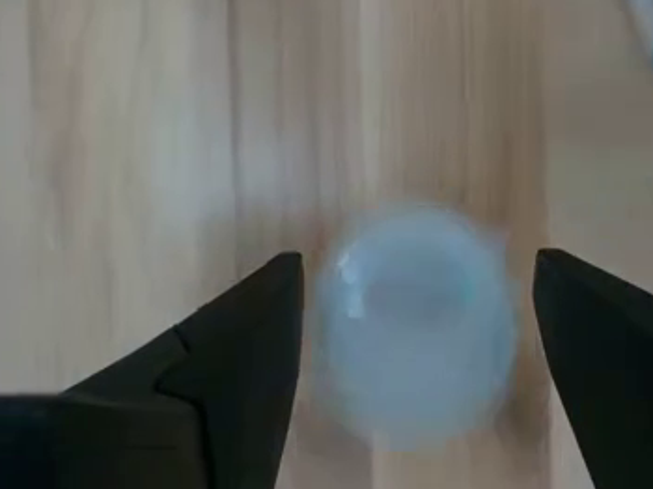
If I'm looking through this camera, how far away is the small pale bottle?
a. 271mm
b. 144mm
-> b
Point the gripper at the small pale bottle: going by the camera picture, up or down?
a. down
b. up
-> a
